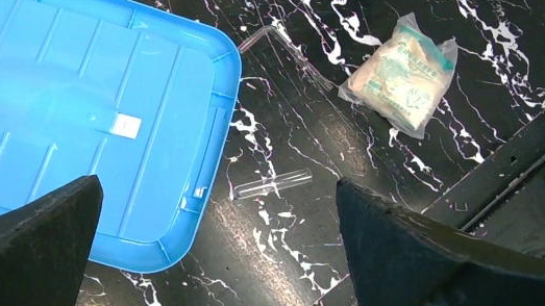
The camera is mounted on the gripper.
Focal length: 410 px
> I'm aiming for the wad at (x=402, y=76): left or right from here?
Right
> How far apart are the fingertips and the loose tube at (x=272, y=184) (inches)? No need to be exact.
10 in
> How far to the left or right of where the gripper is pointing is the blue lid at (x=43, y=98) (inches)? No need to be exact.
6 in left
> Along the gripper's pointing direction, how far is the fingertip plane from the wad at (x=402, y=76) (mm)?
220 mm
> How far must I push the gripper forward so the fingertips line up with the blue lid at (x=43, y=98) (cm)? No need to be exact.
18 cm
